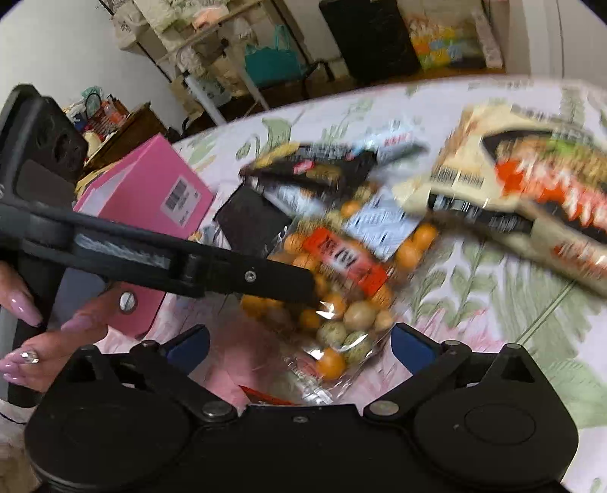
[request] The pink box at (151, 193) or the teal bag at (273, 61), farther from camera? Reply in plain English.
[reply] Of the pink box at (151, 193) and the teal bag at (273, 61), the camera is farther from the teal bag.
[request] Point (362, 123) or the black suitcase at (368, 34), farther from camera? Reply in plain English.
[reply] Of point (362, 123) and the black suitcase at (368, 34), the camera is farther from the black suitcase at (368, 34).
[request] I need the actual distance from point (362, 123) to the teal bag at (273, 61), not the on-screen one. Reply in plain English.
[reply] The estimated distance from the teal bag at (273, 61) to point (362, 123) is 129.4 centimeters.
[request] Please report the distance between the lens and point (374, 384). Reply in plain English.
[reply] The distance from the camera to point (374, 384) is 14.1 centimeters.
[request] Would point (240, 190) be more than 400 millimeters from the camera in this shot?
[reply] No.
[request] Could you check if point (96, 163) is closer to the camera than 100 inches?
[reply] Yes.
